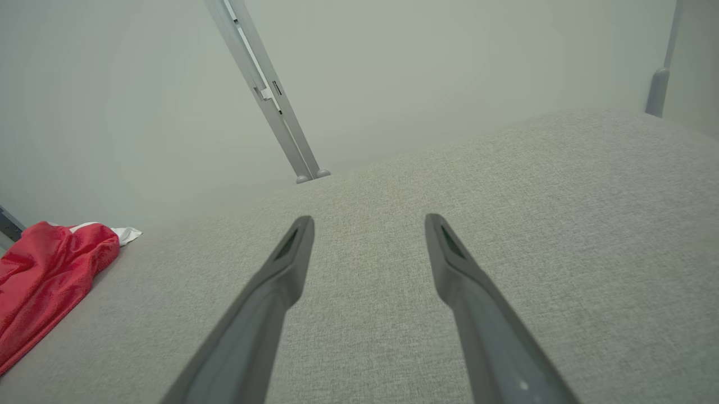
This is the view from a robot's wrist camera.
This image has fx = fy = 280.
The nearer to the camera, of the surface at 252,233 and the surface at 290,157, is the surface at 252,233.
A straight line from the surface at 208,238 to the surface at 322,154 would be 17.7 in long.
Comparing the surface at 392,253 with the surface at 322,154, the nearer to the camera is the surface at 392,253.
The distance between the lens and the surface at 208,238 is 16.0 in.
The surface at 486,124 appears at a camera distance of 29.8 in.
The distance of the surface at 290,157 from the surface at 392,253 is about 24.0 in.
